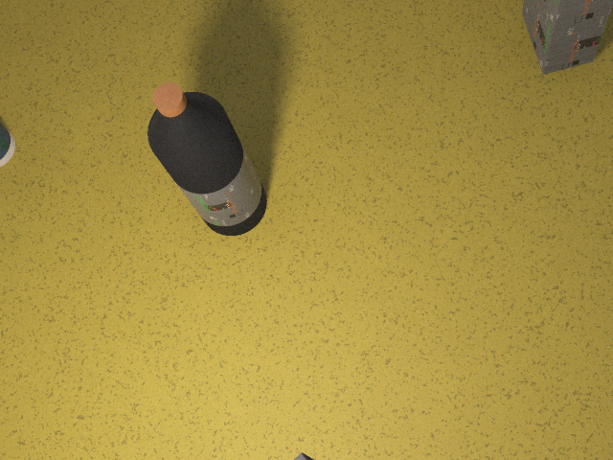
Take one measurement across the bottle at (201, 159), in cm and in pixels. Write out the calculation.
Actual size ≈ 8.5 cm
Edges: (170, 175), (240, 140)
Apparent size = √((240 - 170)² + (175 - 140)²) = 78 px
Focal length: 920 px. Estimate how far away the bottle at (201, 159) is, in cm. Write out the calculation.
Distance = focal length · actual size / apparent size = 920 · 8.5 / 78 = 100.3 cm
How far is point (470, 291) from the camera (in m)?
1.113
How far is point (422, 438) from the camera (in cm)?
106.7
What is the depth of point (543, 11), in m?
1.106
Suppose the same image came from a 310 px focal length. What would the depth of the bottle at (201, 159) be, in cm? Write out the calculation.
Distance = focal length · actual size / apparent size = 310 · 8.5 / 78 = 33.8 cm
